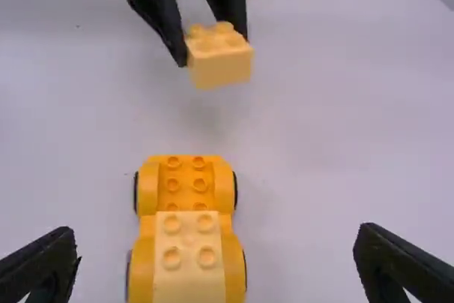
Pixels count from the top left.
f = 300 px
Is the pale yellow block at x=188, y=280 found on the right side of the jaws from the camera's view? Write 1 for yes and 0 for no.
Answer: 0
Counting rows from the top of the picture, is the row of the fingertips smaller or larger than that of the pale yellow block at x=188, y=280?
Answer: smaller
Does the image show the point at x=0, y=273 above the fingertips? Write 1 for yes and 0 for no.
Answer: 0
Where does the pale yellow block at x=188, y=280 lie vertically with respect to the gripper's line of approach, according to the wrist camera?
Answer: down by 4.3 centimeters
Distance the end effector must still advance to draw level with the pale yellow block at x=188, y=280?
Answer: approximately 1.8 centimeters
